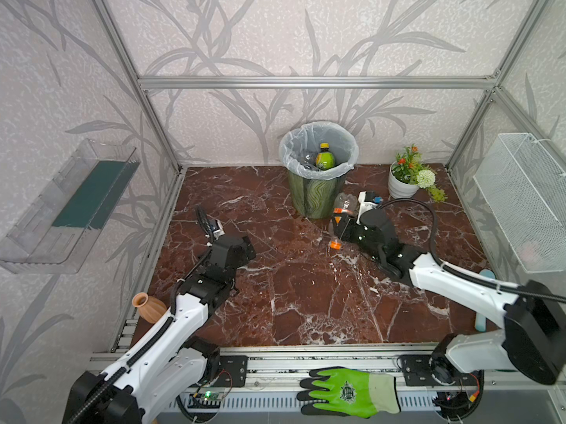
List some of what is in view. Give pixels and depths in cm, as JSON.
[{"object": "green and black work glove", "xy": [341, 391], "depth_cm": 70.8}]
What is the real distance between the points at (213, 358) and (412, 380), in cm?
50.2
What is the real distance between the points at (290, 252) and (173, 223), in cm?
45.4
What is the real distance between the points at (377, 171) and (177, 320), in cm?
94.7
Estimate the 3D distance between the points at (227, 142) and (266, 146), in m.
0.16
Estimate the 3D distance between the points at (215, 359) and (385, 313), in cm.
48.2
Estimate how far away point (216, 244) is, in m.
0.62
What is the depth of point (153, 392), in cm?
50.0
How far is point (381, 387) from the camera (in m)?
0.72
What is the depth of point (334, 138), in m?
0.98
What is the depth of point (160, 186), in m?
1.16
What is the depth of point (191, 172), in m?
1.22
